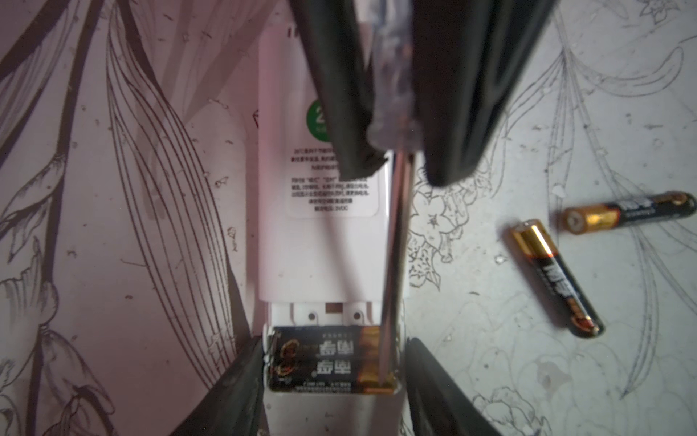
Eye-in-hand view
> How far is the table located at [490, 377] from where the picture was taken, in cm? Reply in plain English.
Around 9.6 centimetres.
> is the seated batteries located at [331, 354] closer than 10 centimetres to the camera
Yes.
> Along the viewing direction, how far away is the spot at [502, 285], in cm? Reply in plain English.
Around 9.9 centimetres.
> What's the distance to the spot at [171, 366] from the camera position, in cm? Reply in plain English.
The depth is 9.8 centimetres.
